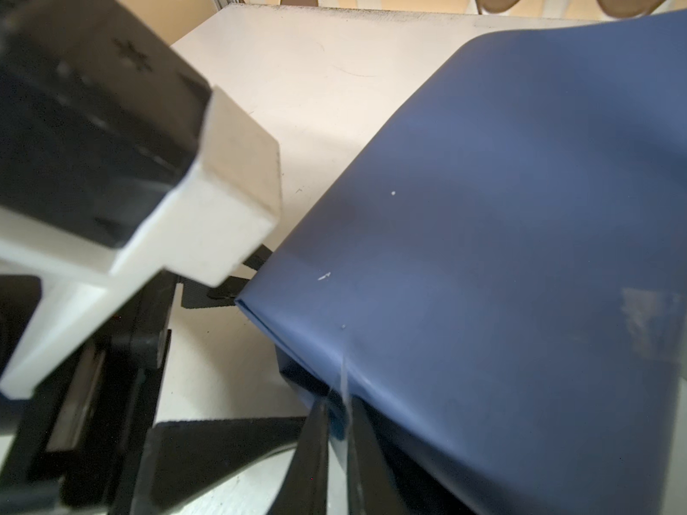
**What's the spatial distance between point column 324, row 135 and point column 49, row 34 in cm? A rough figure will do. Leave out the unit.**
26

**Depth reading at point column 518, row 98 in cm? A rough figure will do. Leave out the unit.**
15

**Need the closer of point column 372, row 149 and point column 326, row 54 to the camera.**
point column 372, row 149

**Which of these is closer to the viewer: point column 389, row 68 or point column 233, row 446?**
point column 233, row 446

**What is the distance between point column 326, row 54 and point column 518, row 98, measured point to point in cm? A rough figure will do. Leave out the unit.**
30

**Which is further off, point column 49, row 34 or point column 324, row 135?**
point column 324, row 135

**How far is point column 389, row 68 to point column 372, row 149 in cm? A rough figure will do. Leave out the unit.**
24

